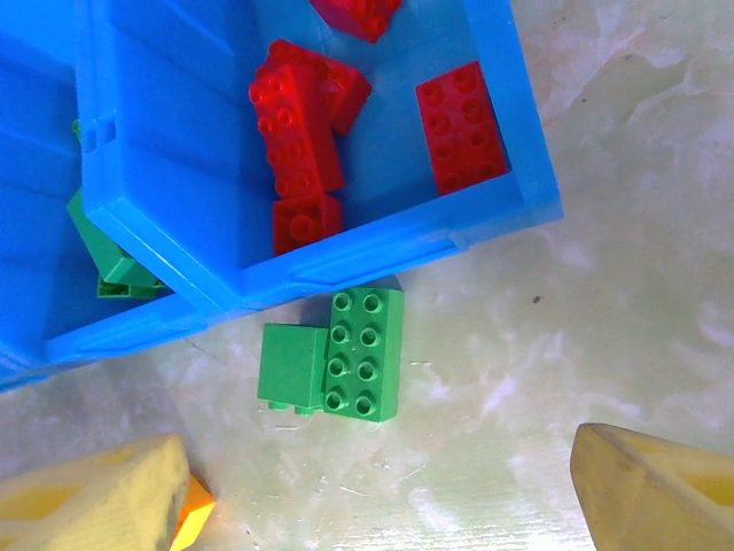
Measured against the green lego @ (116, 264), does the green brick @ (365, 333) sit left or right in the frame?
Right
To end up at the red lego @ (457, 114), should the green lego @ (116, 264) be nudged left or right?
Right
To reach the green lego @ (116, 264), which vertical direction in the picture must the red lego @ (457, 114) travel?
Down
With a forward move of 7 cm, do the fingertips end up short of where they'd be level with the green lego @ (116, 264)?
Yes
